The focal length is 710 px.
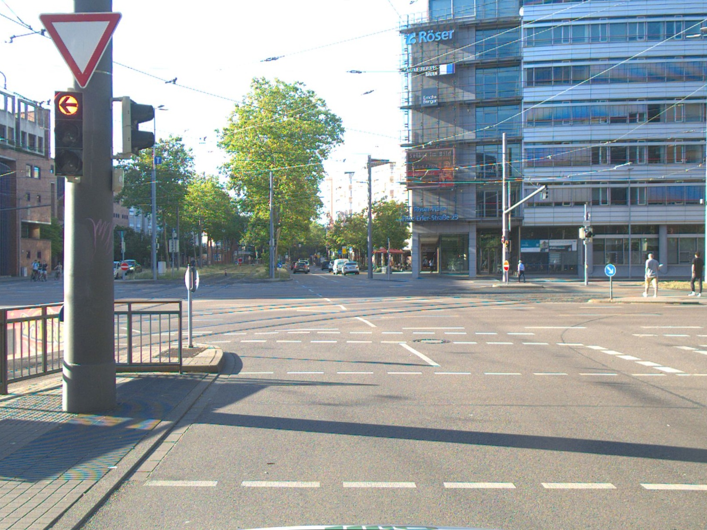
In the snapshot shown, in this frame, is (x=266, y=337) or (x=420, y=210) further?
(x=420, y=210)

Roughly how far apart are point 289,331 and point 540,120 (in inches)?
1954

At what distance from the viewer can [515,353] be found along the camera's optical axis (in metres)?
12.5

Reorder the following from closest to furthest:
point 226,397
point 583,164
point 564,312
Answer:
point 226,397
point 564,312
point 583,164

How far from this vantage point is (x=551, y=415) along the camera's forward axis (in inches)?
290

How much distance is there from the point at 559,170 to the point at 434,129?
37.1ft

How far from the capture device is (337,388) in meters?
8.78

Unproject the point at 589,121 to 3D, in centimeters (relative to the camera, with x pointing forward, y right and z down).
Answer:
(5999, 1974, -1147)

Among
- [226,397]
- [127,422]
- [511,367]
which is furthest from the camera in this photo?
[511,367]

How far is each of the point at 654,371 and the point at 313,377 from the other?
16.5ft

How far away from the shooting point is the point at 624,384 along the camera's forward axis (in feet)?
30.8

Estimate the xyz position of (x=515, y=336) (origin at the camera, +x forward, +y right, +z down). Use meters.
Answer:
(15.06, 3.41, 1.43)

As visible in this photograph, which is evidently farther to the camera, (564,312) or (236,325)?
(564,312)

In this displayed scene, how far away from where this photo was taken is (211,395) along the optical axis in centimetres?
841

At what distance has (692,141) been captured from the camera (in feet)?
194

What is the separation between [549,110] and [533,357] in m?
52.2

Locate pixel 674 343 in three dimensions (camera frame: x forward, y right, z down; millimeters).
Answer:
(14199, 6336, 1474)

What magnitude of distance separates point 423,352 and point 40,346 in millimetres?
6216

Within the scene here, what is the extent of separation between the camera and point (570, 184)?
6009cm

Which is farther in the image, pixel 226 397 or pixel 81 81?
pixel 226 397

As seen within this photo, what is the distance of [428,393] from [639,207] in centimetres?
5626

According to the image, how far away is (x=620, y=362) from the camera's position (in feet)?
37.9

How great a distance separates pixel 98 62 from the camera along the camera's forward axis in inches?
284
